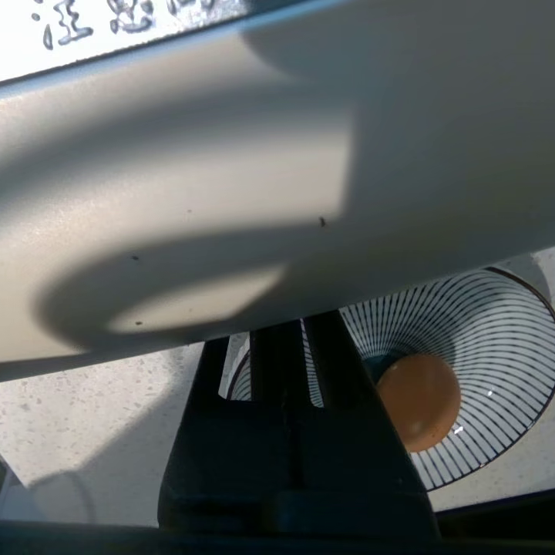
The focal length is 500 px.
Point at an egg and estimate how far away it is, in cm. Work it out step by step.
Pixel: (416, 384)
Edges: (403, 357), (443, 437)
Size in the image = sqrt((443 - 403)^2 + (437 - 357)^2) = 89 px
True size: about 4.4 cm
Depth = focal length * true size / size in the image = 500 * 4.4 / 89 = 24.7 cm
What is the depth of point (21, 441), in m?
0.309
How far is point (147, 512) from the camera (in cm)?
36.2
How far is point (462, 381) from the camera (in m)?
0.293
